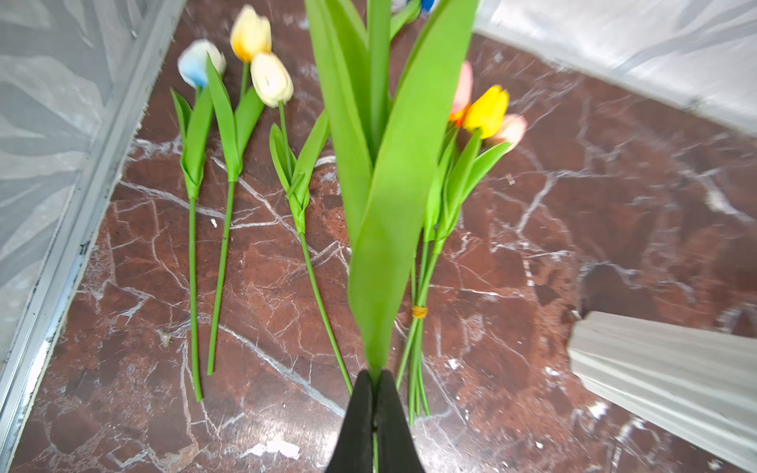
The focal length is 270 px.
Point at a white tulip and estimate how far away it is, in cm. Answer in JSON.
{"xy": [192, 60], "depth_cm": 24.9}
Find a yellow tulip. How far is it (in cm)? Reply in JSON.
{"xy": [250, 32], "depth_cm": 25.9}
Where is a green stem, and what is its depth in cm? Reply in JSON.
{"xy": [232, 184], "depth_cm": 26.5}
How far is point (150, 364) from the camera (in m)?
0.249
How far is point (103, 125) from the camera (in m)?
0.307
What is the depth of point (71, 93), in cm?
27.7
